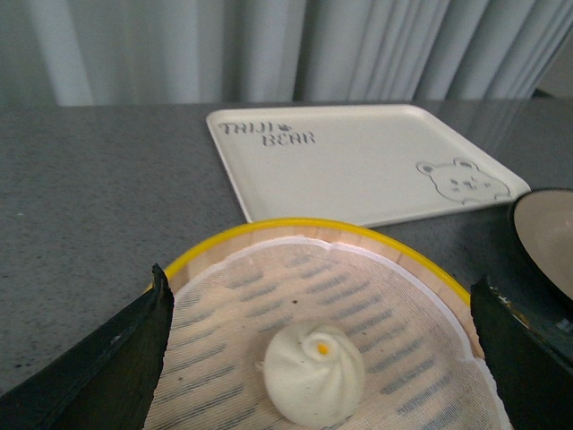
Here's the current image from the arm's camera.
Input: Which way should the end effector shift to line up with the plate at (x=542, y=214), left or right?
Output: right
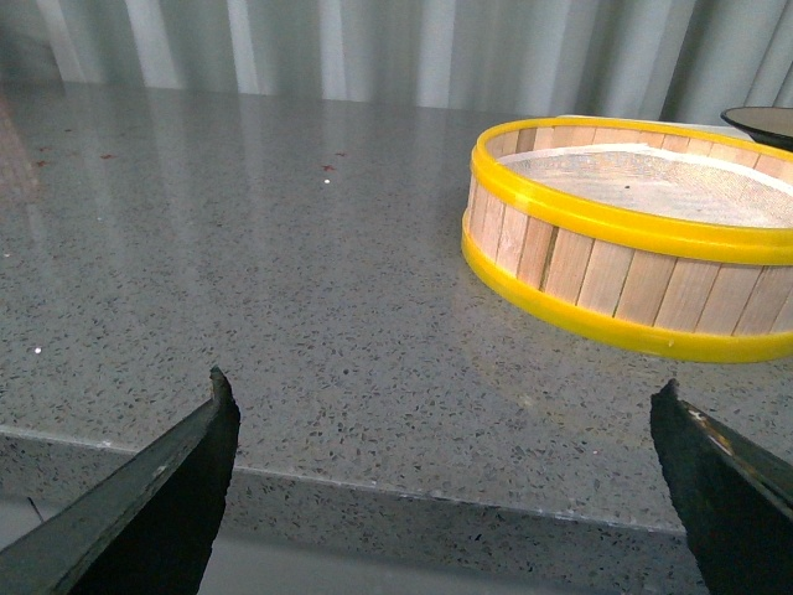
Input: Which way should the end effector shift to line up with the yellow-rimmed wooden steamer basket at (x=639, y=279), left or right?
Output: right
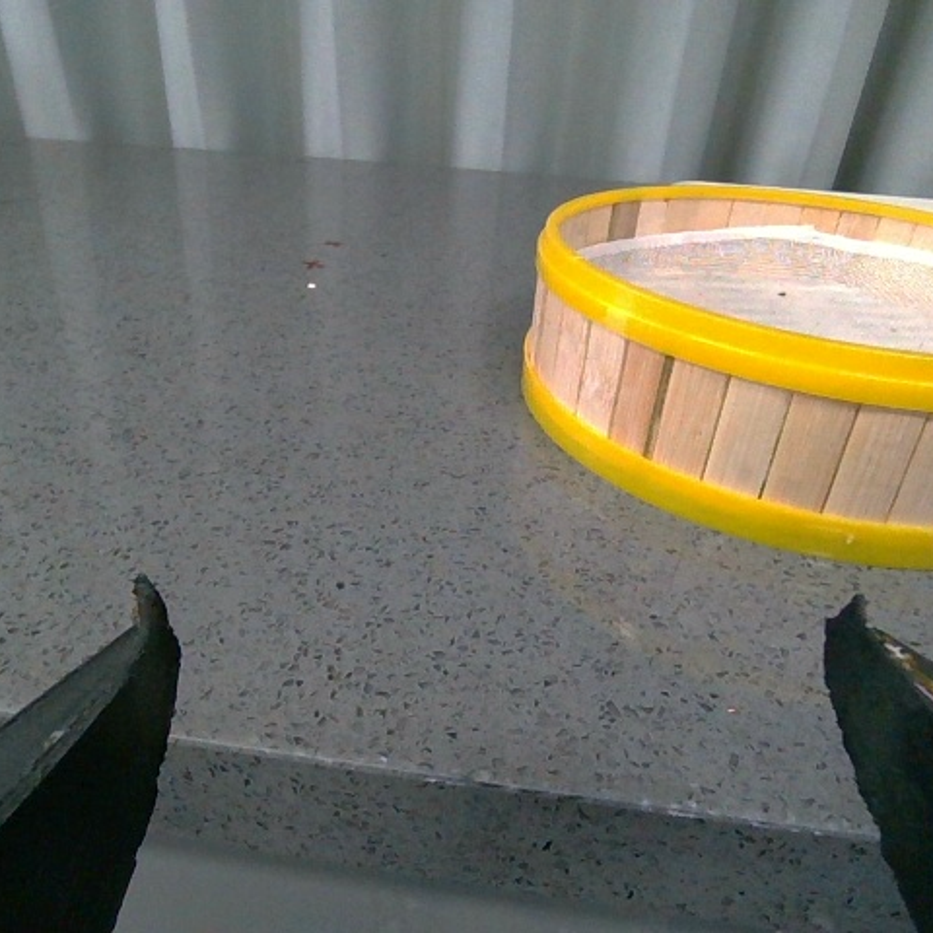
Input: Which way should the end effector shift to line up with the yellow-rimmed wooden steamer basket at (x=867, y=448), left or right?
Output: right
